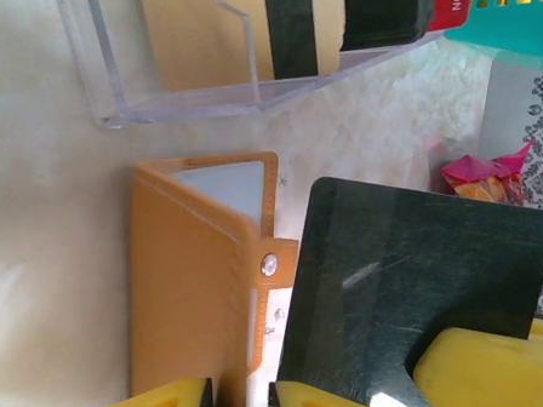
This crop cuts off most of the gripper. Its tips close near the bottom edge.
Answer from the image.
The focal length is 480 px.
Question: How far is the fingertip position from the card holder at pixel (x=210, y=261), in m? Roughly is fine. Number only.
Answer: 0.03

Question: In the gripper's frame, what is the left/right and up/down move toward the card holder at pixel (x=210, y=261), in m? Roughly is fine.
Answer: left: 0.01, up: 0.02

